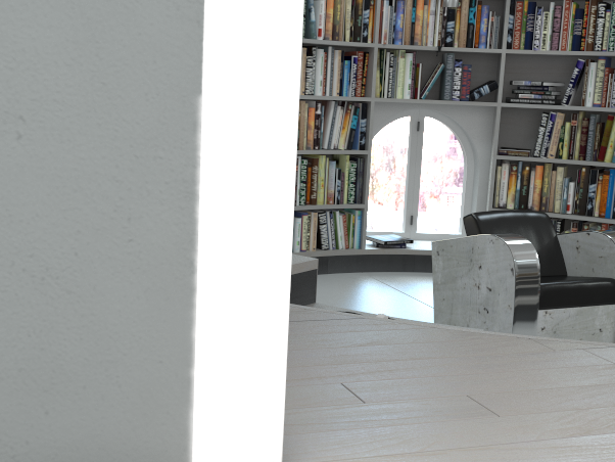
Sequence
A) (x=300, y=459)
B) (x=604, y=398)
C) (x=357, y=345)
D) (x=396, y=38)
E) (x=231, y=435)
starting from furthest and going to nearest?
(x=396, y=38) > (x=357, y=345) > (x=604, y=398) > (x=300, y=459) > (x=231, y=435)

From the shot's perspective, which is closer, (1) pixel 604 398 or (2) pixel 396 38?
(1) pixel 604 398

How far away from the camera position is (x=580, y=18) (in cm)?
645

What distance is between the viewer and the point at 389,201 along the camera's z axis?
110 ft

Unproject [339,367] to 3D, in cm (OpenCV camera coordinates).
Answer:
(8, 32, 215)

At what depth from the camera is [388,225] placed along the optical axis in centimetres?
3377

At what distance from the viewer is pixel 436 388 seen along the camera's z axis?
80.0 inches

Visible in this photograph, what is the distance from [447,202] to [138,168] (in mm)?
33243

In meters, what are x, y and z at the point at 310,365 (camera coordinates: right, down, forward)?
(0.01, 0.32, 2.15)

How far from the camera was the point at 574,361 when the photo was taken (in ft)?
7.57

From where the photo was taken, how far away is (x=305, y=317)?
260 centimetres

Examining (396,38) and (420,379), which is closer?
(420,379)

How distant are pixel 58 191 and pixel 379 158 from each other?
106ft

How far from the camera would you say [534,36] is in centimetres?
654

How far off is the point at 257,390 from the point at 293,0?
2.09 ft

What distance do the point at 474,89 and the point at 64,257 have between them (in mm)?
5795

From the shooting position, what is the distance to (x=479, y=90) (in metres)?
6.70

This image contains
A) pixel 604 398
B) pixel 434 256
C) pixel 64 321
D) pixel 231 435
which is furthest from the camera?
pixel 434 256

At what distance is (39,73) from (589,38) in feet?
18.9

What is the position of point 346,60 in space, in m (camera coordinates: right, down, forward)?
(0.28, -1.21, 6.49)

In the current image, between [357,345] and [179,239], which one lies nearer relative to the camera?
[179,239]

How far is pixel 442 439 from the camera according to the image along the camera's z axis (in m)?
1.74

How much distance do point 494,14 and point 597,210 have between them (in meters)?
1.63
